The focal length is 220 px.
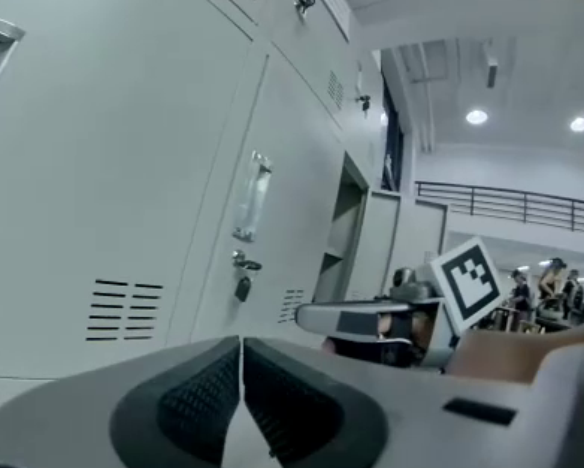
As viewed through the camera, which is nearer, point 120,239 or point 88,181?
point 88,181

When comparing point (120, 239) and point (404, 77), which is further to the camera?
point (404, 77)

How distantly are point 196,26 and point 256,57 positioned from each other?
9.3 cm

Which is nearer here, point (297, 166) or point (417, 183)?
point (297, 166)

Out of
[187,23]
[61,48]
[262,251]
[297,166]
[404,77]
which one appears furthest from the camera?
[404,77]

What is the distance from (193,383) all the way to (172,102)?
21.8 cm

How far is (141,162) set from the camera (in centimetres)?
15.8

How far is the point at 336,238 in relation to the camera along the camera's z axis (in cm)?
79.7

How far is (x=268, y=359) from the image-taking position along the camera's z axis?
0.271 feet

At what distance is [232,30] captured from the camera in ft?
0.685

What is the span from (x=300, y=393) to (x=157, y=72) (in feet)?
0.814

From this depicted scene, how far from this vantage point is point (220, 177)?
23.2 cm

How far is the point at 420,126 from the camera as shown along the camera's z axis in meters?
5.832

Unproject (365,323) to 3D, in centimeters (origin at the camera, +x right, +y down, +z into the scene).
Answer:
(6.6, 7.8, 19.5)

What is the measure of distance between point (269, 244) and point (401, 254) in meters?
0.507

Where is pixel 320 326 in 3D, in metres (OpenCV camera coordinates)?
(0.028, 0.085, 0.204)

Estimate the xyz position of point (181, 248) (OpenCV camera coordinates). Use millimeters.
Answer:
(-108, 16, 204)

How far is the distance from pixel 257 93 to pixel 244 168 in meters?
0.104

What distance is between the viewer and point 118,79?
0.126 meters

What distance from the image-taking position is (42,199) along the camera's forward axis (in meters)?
0.097

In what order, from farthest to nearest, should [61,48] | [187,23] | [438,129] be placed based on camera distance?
[438,129], [187,23], [61,48]

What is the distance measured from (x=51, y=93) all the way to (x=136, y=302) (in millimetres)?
190

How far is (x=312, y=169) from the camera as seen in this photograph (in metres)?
0.394
